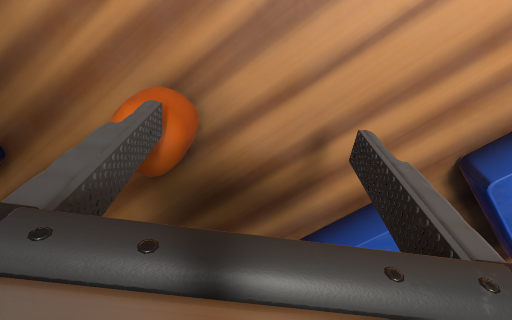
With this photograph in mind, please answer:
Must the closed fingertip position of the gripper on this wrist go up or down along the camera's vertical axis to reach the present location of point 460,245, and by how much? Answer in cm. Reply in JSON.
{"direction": "down", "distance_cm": 4.8}

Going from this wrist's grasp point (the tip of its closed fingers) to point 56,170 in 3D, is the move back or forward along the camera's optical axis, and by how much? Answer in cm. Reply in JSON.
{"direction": "back", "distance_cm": 9.6}

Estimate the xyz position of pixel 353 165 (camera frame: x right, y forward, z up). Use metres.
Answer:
(0.065, 0.205, -0.004)

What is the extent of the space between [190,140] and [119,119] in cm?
5.6

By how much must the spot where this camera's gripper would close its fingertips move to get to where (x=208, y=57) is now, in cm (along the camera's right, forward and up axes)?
(-4.3, 5.8, 7.0)

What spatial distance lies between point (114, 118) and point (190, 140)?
0.058 m

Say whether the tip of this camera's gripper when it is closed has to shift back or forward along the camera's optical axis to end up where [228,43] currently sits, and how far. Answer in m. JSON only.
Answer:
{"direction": "forward", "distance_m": 0.052}

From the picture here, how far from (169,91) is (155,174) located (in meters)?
0.069

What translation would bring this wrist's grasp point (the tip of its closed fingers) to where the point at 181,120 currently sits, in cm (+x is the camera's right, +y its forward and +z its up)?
(-5.8, 2.3, 1.1)

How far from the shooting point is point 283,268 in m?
0.071

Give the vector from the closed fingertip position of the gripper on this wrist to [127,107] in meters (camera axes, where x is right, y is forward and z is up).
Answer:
(-0.092, 0.009, 0.018)

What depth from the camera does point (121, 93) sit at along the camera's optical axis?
0.938ft

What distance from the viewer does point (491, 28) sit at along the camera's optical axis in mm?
242

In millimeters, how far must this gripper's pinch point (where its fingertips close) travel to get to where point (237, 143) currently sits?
96

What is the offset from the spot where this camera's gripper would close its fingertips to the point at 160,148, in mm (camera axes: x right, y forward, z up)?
(-70, 11, -10)

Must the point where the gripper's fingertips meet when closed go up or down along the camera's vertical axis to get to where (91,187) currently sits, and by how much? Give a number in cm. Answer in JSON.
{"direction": "down", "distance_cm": 2.9}

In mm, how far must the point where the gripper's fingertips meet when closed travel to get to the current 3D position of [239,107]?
85

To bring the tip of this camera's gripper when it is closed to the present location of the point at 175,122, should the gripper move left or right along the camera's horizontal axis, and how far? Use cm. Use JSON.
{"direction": "left", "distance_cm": 6.1}

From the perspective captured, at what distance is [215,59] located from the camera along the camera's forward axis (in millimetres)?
266

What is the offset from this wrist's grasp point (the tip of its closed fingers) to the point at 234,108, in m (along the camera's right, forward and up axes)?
(-0.022, 0.078, 0.029)
